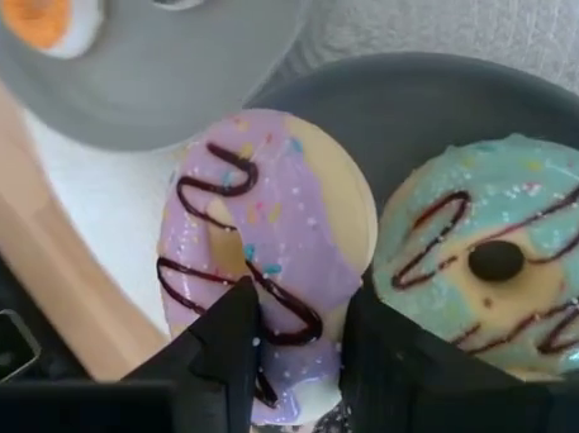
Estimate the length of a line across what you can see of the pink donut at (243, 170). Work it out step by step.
True size ≈ 7.7 cm
Edge pixels: (213, 125), (302, 421)
Size in the image = √((302 - 213)² + (421 - 125)²) = 309 px
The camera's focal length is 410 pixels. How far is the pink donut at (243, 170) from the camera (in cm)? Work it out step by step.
Distance from the camera = focal length × true size / size in the image = 410 × 7.7 / 309 = 10.2 cm
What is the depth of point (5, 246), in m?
0.295
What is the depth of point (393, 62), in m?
0.136
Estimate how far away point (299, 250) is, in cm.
8.6
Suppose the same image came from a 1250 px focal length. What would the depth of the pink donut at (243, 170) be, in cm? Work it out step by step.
Distance from the camera = focal length × true size / size in the image = 1250 × 7.7 / 309 = 31.1 cm
